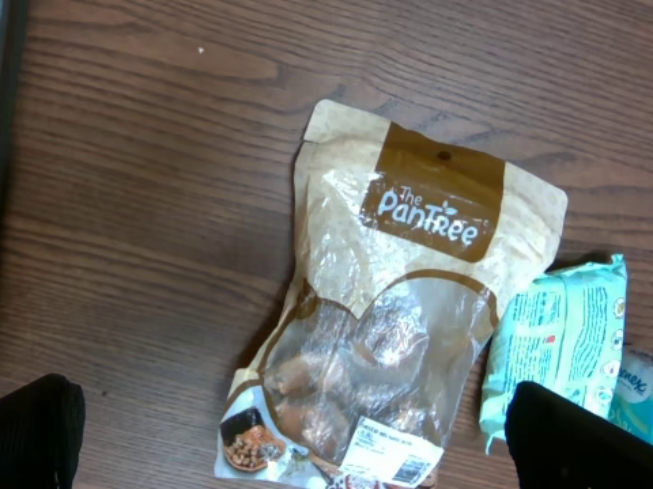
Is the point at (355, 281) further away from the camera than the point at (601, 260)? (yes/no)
no
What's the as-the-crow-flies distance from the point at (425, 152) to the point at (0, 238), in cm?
24.7 centimetres
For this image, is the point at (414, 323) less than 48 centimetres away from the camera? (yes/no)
yes
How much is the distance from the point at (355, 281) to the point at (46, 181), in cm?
18.4 centimetres
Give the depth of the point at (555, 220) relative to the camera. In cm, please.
25.5 centimetres
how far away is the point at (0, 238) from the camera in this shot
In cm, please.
24.1 centimetres
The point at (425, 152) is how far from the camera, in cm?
24.6 centimetres
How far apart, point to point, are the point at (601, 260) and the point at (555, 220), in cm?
6.3 centimetres
